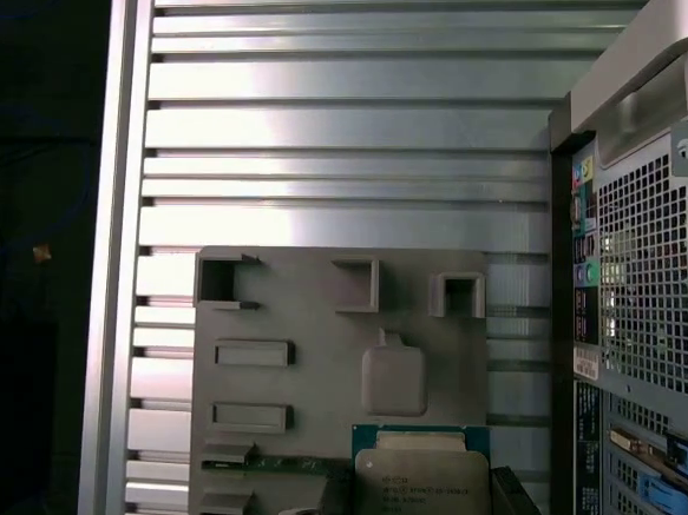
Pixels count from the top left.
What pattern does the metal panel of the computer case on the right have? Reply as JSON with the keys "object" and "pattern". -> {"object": "metal panel of the computer case", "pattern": "grid of small holes"}
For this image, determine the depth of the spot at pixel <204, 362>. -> 35.0 cm
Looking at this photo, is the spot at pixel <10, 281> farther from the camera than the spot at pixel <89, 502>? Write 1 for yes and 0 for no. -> 1
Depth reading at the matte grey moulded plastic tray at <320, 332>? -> 34.3 cm
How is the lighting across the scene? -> It is uneven, with bright glare on the metal surface and deep shadow along the left side.
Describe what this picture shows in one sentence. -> A computer processor is at the bottom of the view, over a grey plastic fixture with a thin green circuit board in it, on a ridged metal surface beside an open-looking computer case with a perforated metal panel.
